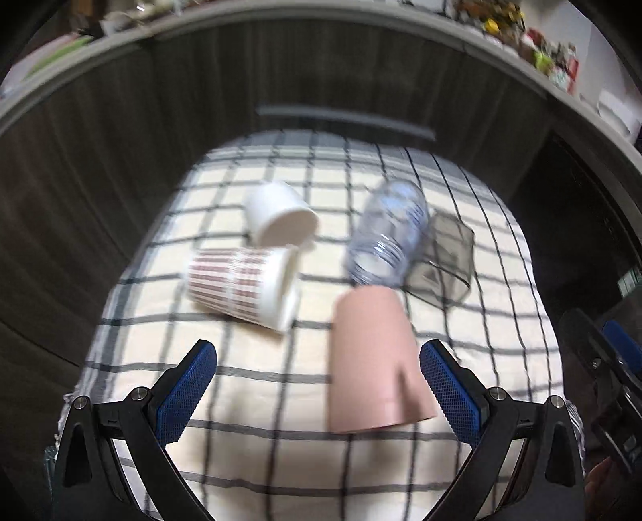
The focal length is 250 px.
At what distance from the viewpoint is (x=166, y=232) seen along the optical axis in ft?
0.906

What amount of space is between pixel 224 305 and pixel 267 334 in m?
0.051

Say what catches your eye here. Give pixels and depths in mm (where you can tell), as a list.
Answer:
- white cup (277, 218): 216 mm
- grey tumbler (441, 264): 213 mm
- pink cup (372, 356): 150 mm
- clear jar (389, 237)
- checked paper cup (244, 289): 178 mm
- checked cloth (257, 400): 183 mm

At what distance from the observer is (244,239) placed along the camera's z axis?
0.907 feet

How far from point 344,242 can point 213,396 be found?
0.709ft

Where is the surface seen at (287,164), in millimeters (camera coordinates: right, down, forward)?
(-50, -174, 370)

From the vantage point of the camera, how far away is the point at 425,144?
0.698 metres

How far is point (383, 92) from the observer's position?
1.893ft

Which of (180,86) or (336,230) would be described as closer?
(336,230)

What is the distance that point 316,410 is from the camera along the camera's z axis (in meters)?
0.183

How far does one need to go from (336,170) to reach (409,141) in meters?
0.511

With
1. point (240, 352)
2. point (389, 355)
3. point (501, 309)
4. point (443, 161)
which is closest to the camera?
point (389, 355)

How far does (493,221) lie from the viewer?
1.129ft

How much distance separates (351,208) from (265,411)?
26.3cm

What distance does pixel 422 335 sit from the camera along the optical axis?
229mm

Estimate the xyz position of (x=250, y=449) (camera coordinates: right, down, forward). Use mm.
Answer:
(-56, 145, 158)

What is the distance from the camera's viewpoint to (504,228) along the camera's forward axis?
33.8 centimetres

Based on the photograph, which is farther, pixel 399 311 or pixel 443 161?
pixel 443 161
